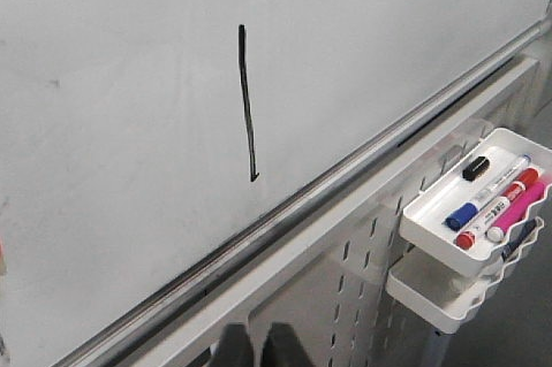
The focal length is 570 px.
Operator: Would a 4 centimeters slot accommodate the white tray @ (x=424, y=229) widthwise?
Robot: No
Operator: Which has the larger depth value, the whiteboard @ (x=66, y=83) or the white tray @ (x=424, y=229)?
Robot: The white tray
